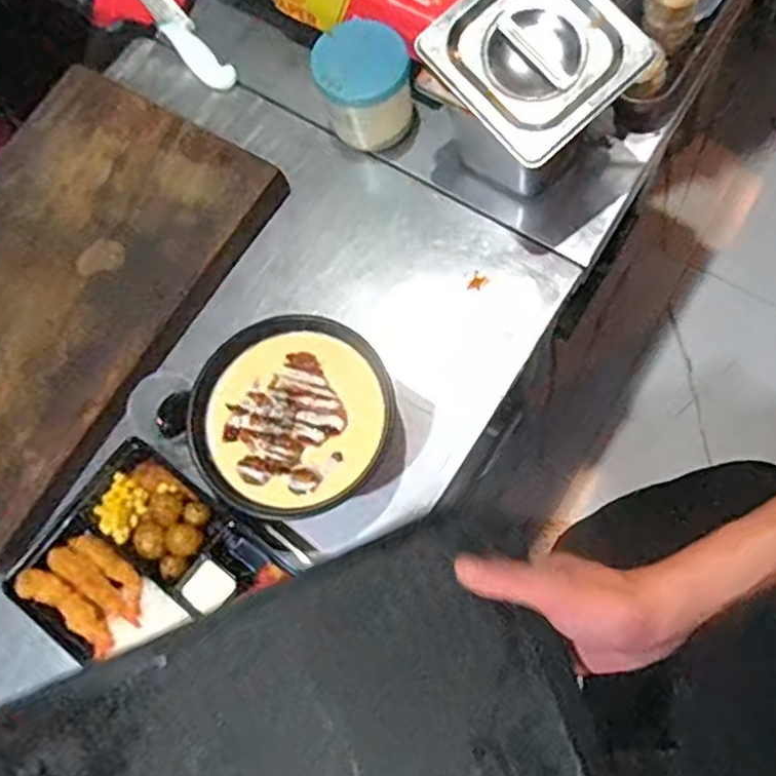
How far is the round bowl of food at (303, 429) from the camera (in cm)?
68.5
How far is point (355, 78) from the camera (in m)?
0.72
